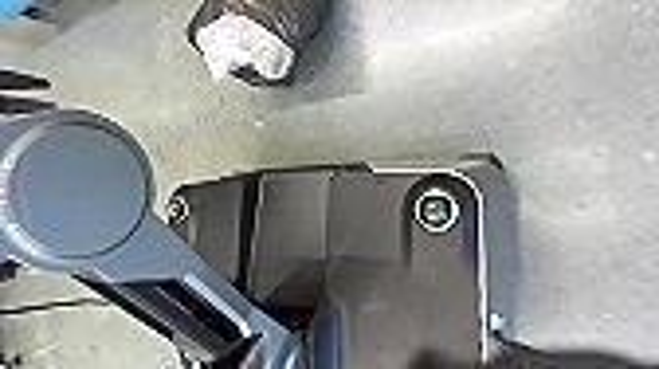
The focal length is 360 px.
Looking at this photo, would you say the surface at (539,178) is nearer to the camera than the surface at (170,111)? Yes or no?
Yes
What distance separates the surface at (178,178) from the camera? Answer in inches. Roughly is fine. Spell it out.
Forty-seven inches
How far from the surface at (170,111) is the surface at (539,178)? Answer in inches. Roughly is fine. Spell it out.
Forty-four inches
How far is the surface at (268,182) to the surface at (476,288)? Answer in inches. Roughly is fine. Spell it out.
Seventeen inches
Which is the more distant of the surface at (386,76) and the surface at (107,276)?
The surface at (386,76)
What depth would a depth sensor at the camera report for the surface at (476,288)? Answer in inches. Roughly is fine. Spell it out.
Seventeen inches
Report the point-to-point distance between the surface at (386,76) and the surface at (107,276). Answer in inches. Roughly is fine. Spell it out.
Twenty-six inches
